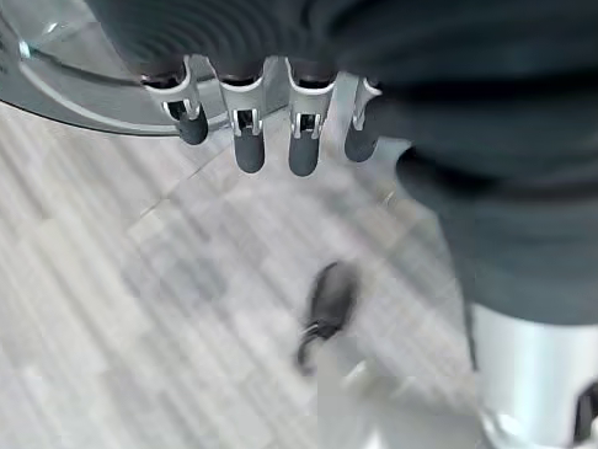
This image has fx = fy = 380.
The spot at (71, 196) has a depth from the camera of 0.722 metres.
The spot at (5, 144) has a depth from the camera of 0.760 metres.
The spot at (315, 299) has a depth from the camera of 0.632 metres.
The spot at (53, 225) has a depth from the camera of 0.718 metres.
